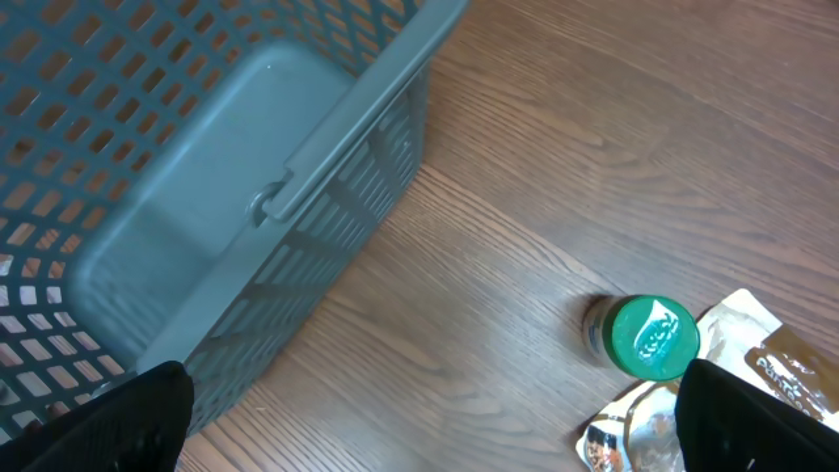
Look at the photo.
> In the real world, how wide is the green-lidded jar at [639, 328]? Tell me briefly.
Just about 6.2 centimeters.
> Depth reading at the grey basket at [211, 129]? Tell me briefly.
44.4 centimeters or so.
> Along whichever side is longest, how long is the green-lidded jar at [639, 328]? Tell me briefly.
Around 9.4 centimeters, longest side.
